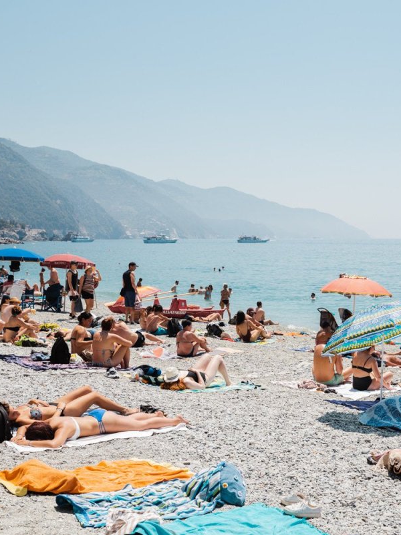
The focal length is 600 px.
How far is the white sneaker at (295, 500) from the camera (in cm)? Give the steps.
Opposite edges: (279, 502), (305, 496)
Physical size across the view: about 21.0 cm
Size in the image = sqrt((305 - 279)^2 + (502 - 496)^2) = 27 px
Depth = focal length * physical size / size in the image = 600 * 21.0 / 27 = 466.7 cm
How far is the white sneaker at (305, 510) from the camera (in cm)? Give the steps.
Opposite edges: (284, 507), (321, 512)
Physical size across the view: about 29.4 cm
Size in the image = sqrt((321 - 284)^2 + (512 - 507)^2) = 37 px
Depth = focal length * physical size / size in the image = 600 * 29.4 / 37 = 476.8 cm
